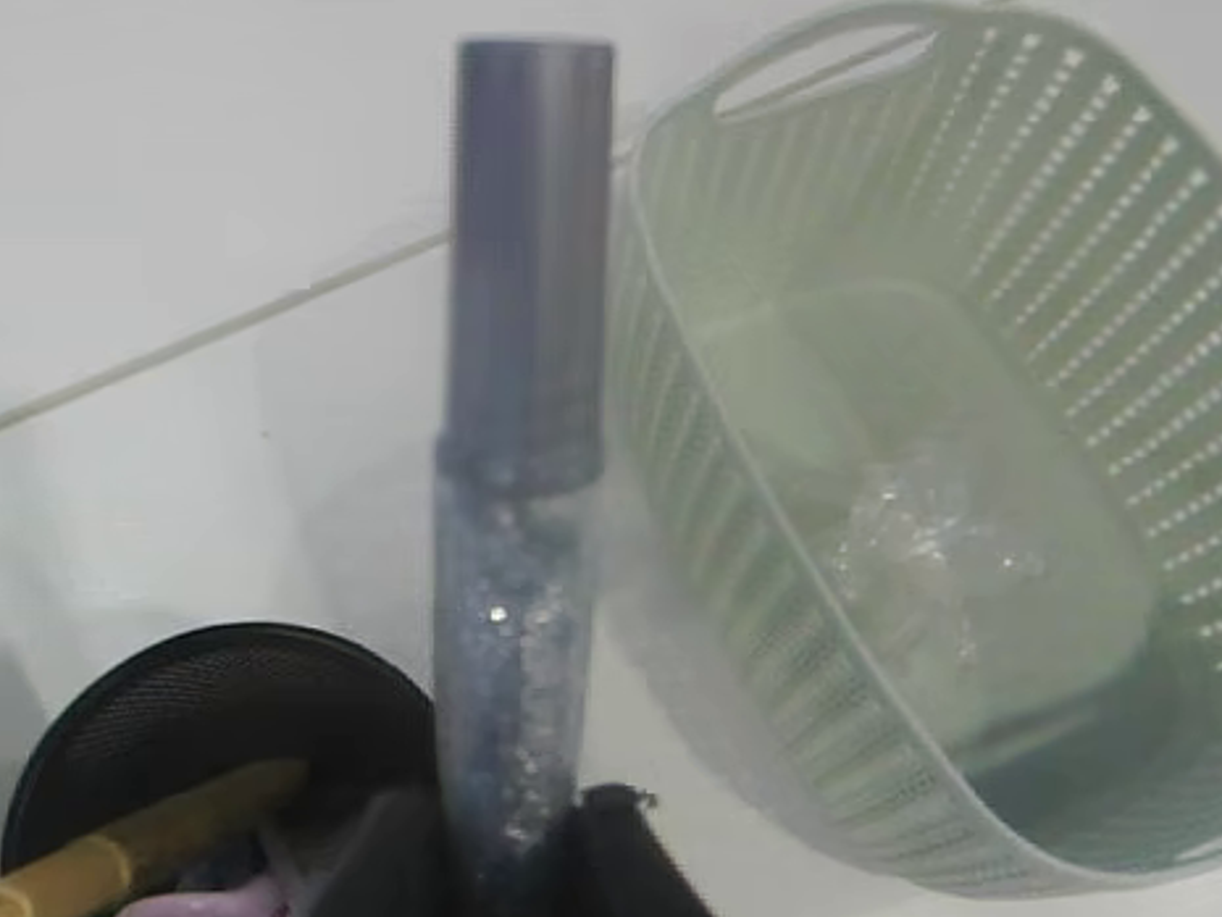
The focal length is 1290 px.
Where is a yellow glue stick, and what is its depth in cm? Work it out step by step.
Pixel: (124, 863)
Edge pixels: (121, 820), (152, 881)
Size in the image = sqrt((152 - 121)**2 + (881 - 820)**2) = 68 px
True size ~ 1.2 cm
Distance = focal length * true size / size in the image = 1290 * 1.2 / 68 = 22.8 cm
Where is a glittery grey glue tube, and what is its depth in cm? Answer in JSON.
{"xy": [519, 479], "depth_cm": 9.5}
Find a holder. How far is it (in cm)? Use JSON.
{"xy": [88, 771], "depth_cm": 23.8}
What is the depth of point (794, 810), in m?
0.34
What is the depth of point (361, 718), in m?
0.25
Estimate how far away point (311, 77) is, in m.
0.43
